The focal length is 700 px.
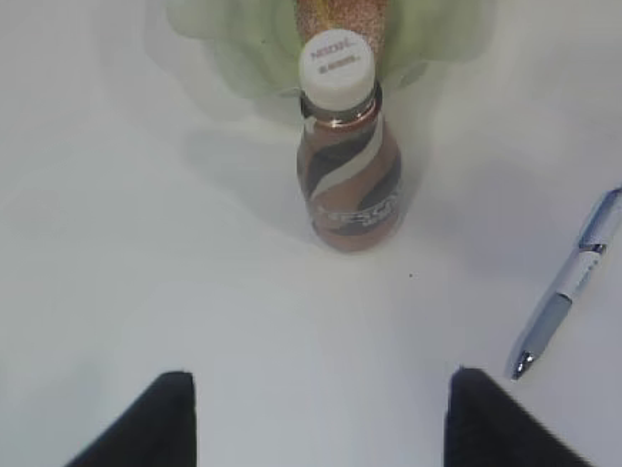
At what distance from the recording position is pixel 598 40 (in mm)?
474

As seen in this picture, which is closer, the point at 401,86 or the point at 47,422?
the point at 47,422

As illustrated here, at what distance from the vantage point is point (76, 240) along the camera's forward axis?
1.506 ft

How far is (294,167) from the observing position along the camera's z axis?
46.2cm

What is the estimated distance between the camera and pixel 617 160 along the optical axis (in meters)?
0.44

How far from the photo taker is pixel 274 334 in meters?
0.42

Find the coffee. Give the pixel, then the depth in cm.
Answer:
(348,173), 34.5 cm

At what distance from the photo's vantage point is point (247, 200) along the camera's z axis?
0.46 meters

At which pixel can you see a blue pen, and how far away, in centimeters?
[578, 273], 40.7 centimeters

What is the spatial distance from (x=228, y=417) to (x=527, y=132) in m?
0.26

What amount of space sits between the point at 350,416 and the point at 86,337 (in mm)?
169

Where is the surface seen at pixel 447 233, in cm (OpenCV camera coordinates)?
(8.4, 0.0, 43.4)

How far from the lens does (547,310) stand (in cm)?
40.3

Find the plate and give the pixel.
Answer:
[220,2]

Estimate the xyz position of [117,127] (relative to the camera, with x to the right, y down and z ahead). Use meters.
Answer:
(-0.135, -0.074, 0.489)

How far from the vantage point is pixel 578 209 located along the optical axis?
43.1 cm

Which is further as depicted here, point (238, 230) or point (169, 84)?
point (169, 84)

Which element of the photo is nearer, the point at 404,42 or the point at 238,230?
the point at 238,230

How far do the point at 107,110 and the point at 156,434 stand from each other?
435 mm
